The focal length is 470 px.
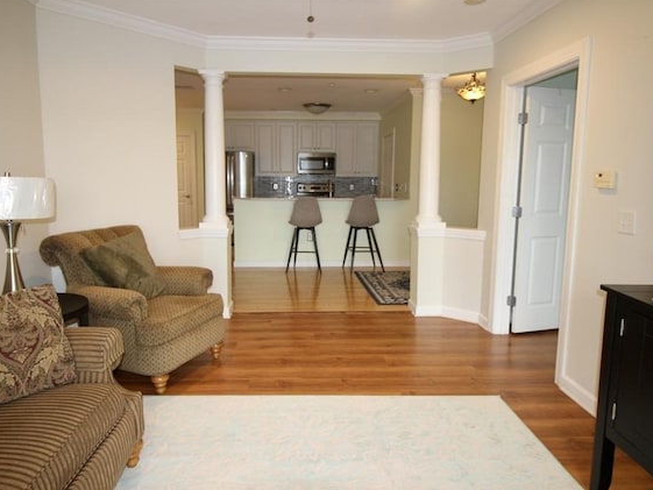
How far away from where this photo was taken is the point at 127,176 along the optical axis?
11.9ft

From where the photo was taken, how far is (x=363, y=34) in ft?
12.8

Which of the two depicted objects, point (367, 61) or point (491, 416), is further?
point (367, 61)

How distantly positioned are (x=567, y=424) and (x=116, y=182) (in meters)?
3.36

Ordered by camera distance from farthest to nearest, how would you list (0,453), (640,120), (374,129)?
(374,129) → (640,120) → (0,453)

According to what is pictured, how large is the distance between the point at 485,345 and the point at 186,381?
2218 millimetres

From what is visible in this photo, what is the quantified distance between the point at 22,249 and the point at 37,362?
172 cm

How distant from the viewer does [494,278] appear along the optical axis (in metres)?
3.92

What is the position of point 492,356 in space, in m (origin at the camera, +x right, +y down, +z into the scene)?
(1.19, 0.80, 3.43)

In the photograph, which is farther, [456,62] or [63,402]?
[456,62]

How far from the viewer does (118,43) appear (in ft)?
11.5

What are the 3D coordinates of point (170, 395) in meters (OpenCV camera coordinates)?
(-0.91, 0.87, 2.73)

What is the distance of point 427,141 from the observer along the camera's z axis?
4306 mm

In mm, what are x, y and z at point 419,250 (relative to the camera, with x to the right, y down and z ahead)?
(847, 53, 4359)

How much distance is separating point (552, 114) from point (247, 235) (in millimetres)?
4133

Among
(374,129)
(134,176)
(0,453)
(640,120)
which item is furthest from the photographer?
(374,129)

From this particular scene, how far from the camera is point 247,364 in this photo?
320 centimetres

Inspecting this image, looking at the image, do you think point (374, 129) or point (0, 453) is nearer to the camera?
point (0, 453)

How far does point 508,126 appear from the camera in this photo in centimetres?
370

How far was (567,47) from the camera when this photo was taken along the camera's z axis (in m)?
2.90

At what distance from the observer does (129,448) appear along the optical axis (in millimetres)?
1859

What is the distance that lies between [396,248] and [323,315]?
2715 millimetres

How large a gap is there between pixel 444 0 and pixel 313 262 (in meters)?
4.16
